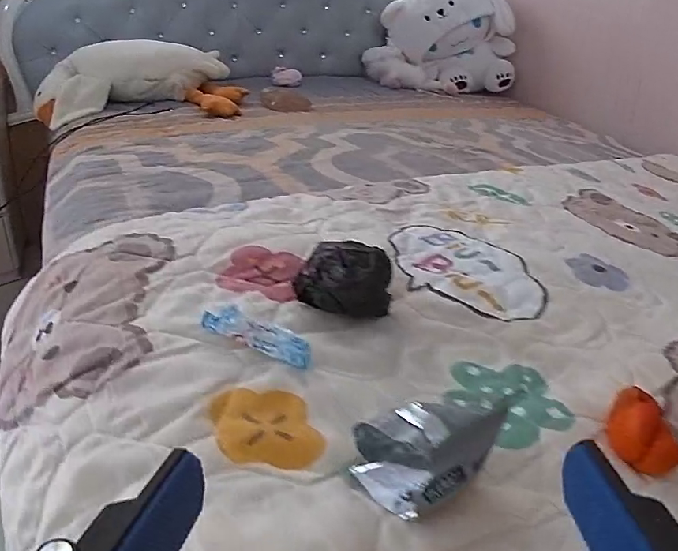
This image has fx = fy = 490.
[request] Camera distance of pixel (664, 204)?
[reply] 33.6 inches
[request] Find the real distance, not the image one, between pixel (664, 204) and pixel (127, 298).
[reply] 39.3 inches
[request] How far from the camera would you say pixel (127, 298) is?
[reply] 14.5 inches
[request] How far off is pixel (485, 349) from whoever took this picture?
[reply] 14.4 inches
[request] Along the viewing direction, how far away is pixel (512, 260)?
[reply] 19.9 inches
[request] Tell me the distance between the camera and pixel (127, 355).
[reply] 12.3 inches
[request] Depth of pixel (145, 289) from the viewer?
[reply] 15.0 inches
[request] Depth estimate for pixel (297, 299), please.
[reply] 15.2 inches
